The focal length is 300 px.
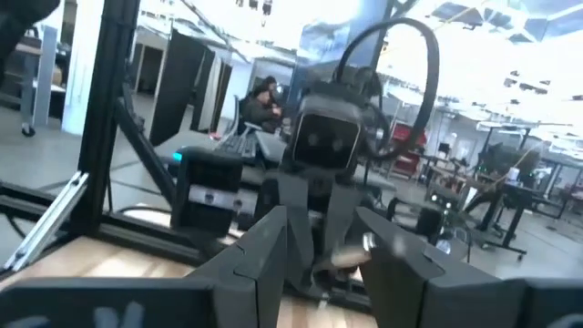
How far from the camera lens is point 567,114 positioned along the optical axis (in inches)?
156.48

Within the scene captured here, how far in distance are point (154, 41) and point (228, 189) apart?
15.917ft

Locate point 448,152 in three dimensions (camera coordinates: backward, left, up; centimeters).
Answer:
(-430.7, -228.5, 17.9)

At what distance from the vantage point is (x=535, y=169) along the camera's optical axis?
3794mm

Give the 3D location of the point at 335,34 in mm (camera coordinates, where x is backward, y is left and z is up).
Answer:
(-974, -142, 432)

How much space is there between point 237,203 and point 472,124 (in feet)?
15.853

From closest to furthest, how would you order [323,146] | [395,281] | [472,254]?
[395,281]
[323,146]
[472,254]

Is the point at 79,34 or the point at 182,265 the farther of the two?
the point at 79,34

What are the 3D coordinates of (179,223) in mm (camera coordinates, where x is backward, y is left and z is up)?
(-211, 81, -42)

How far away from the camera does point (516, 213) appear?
3896mm

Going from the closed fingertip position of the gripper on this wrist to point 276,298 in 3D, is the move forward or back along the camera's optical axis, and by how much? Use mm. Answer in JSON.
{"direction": "back", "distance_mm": 28}

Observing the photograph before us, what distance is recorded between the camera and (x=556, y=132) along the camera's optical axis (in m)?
4.036

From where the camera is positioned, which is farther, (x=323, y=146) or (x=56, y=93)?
(x=56, y=93)

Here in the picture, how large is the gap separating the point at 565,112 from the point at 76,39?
6.269m

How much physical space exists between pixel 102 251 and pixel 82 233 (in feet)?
0.177

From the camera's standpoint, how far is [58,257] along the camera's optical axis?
1.366 ft

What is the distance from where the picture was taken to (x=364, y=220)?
9.1 centimetres

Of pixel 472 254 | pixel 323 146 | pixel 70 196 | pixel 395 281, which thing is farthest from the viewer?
pixel 472 254

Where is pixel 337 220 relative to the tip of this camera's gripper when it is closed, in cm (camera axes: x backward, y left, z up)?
(-8.1, -1.8, -1.7)

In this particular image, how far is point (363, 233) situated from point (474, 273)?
0.036 meters

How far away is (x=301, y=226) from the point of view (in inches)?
6.65

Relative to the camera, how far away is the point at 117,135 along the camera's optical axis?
49.8 centimetres

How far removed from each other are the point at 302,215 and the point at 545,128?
17.249 ft

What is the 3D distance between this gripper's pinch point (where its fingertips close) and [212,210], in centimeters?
11.8

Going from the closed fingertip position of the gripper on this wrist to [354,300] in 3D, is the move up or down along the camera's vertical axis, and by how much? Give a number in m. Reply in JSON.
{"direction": "down", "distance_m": 0.210}

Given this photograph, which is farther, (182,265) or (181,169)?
(182,265)

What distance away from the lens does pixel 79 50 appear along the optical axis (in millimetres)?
3398
